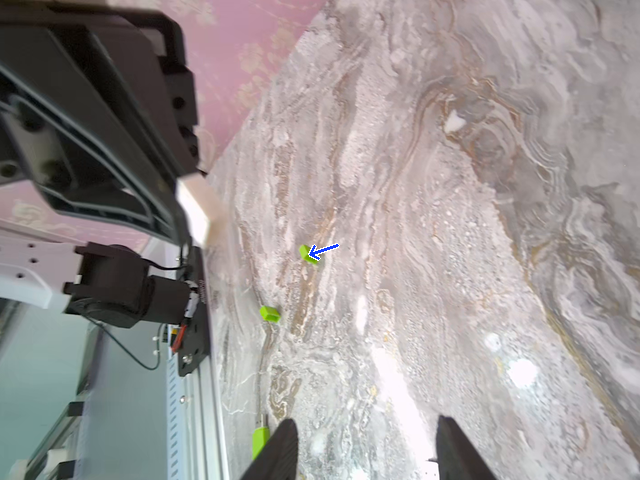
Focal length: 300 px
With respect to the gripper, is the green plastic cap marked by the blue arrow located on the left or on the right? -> left
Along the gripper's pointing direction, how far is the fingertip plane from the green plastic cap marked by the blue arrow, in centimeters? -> 23.0 cm
